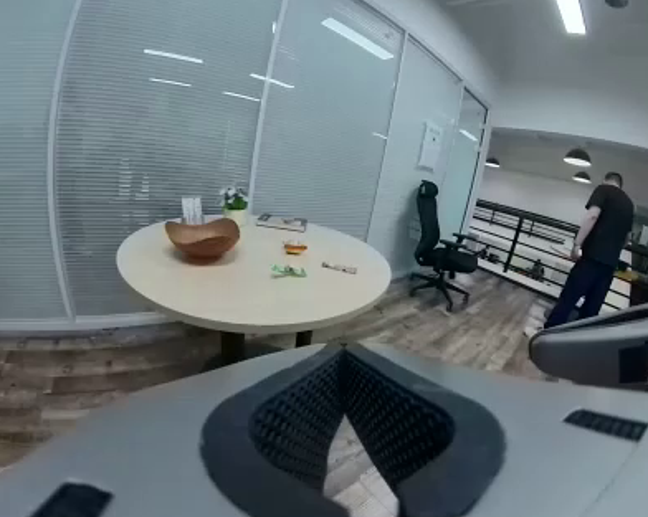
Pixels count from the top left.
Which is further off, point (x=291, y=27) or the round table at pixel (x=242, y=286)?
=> point (x=291, y=27)
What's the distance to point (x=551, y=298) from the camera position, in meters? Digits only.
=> 2.55
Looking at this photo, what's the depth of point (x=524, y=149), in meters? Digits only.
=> 2.90
